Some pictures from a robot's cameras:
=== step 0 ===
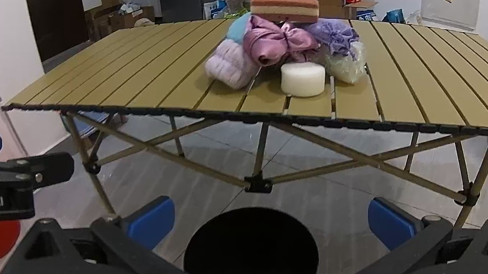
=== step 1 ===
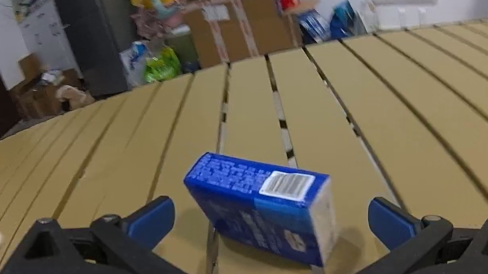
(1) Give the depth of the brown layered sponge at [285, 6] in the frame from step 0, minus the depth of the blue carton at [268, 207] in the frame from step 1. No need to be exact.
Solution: 0.28 m
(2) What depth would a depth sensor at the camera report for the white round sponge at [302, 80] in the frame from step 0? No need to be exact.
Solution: 0.39 m
